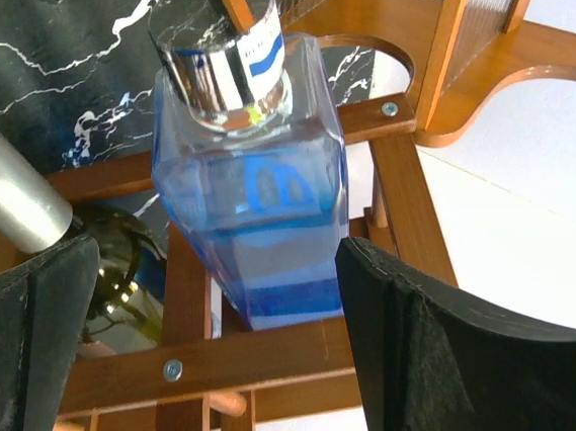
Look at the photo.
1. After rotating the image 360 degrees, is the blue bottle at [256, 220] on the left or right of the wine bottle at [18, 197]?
Right.
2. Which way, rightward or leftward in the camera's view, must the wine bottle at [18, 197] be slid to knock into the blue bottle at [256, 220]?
Rightward.
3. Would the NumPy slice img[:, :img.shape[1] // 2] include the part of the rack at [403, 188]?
No.
